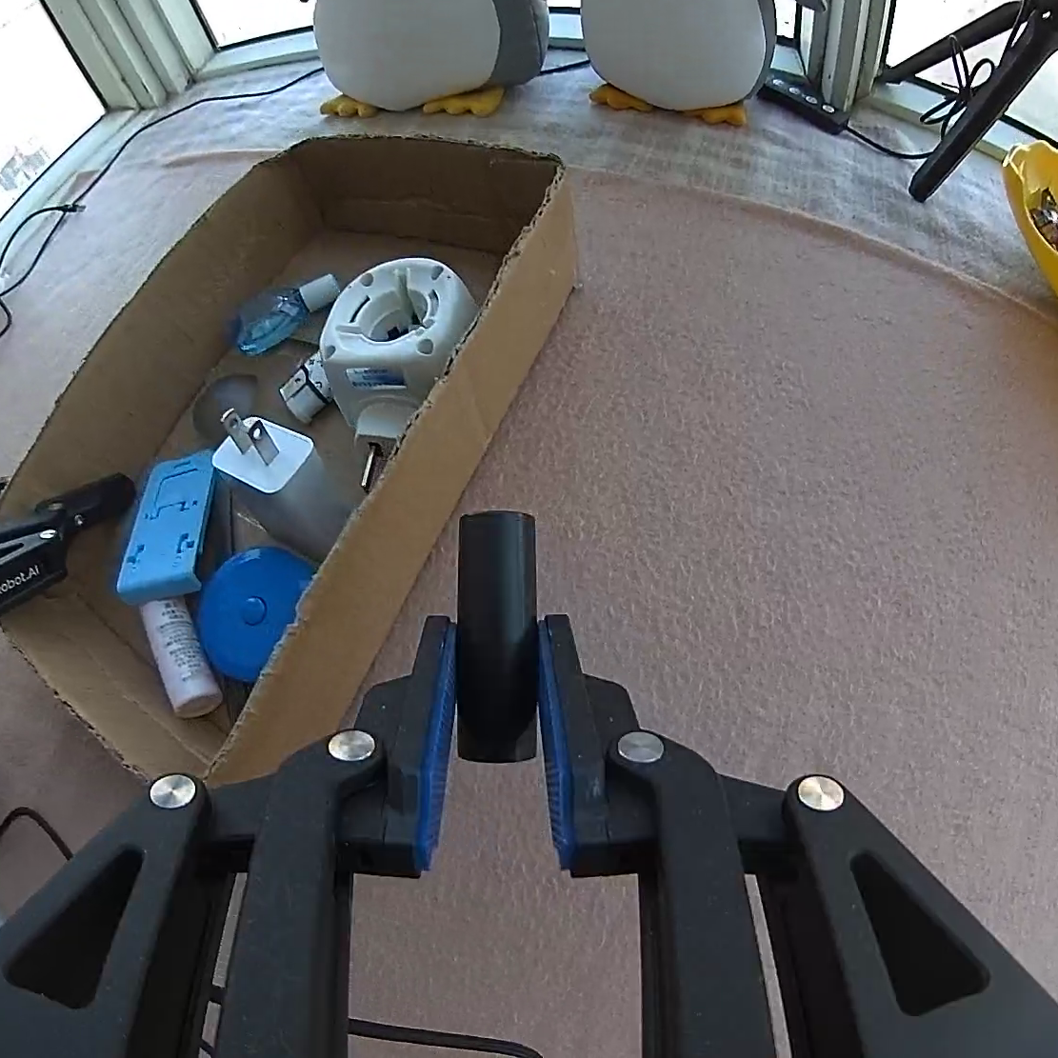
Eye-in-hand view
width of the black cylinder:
0.6 in
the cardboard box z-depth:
11.4 in
